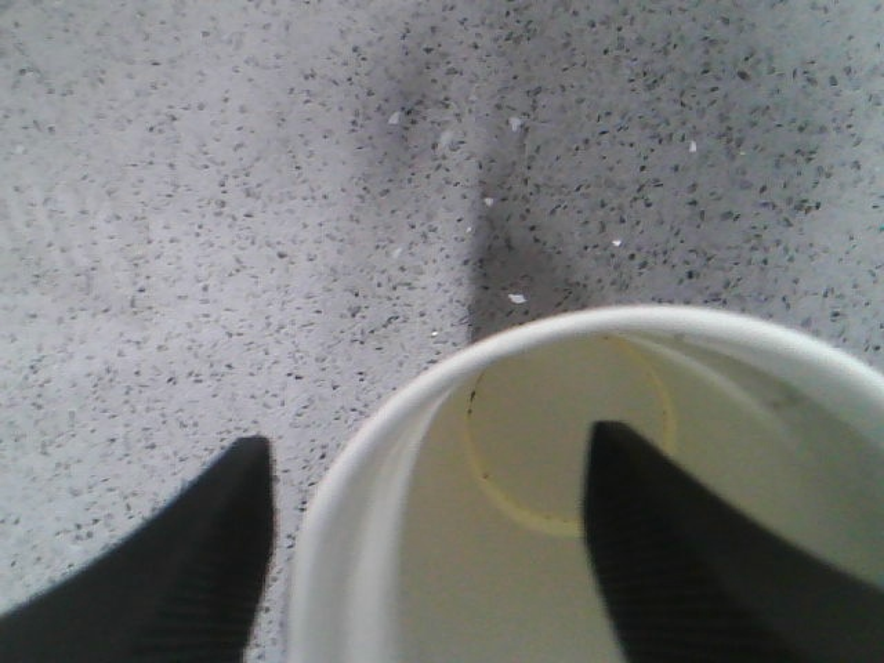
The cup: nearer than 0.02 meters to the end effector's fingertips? Nope.
